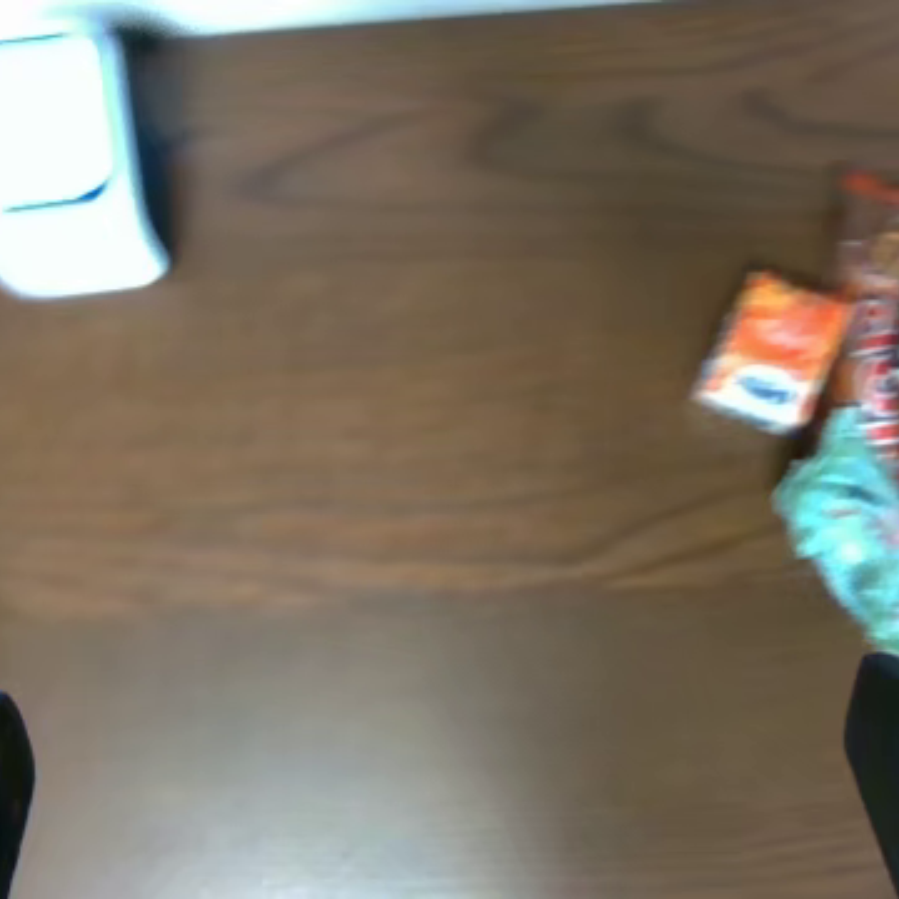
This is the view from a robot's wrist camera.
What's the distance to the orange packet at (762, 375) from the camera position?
16.5 in.
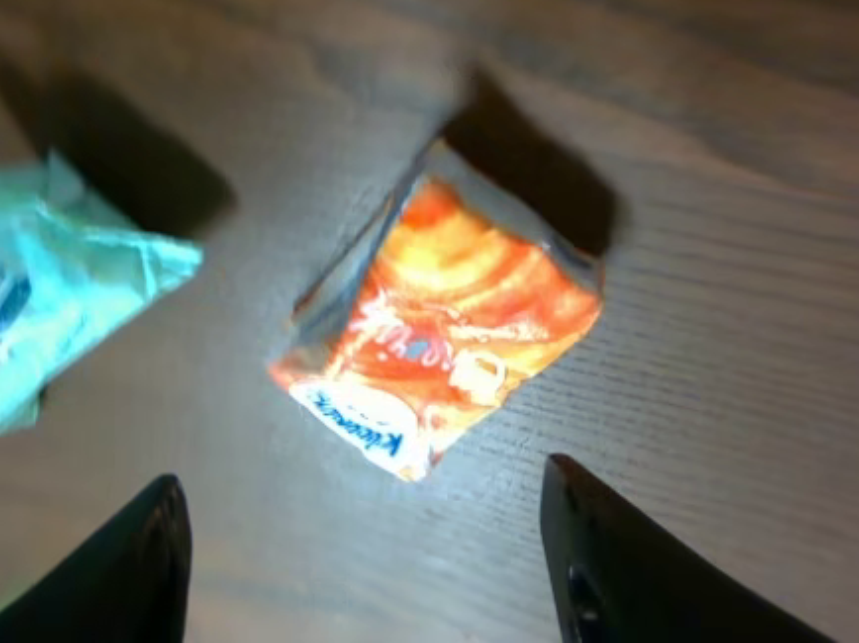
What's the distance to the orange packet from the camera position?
5.5 in.
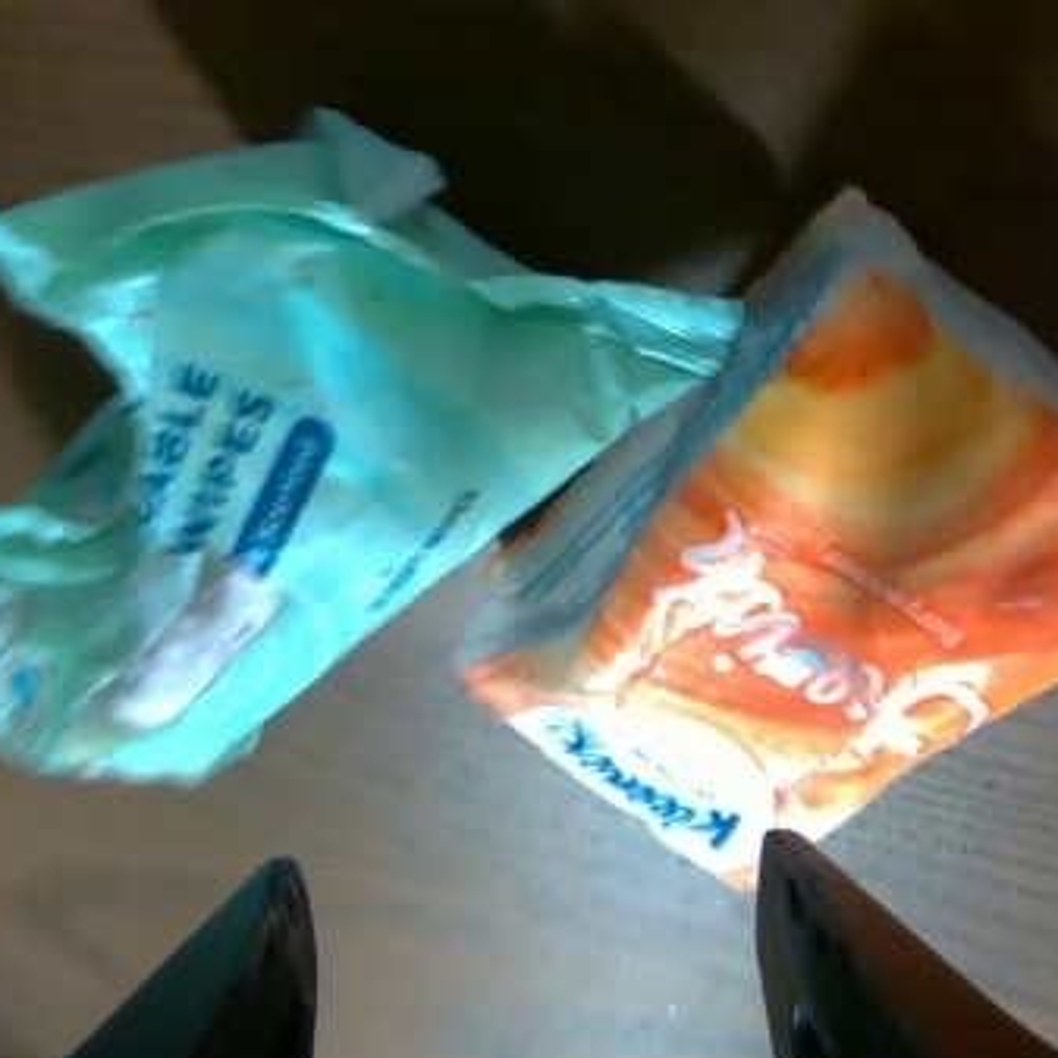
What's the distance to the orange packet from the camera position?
4.0 in.
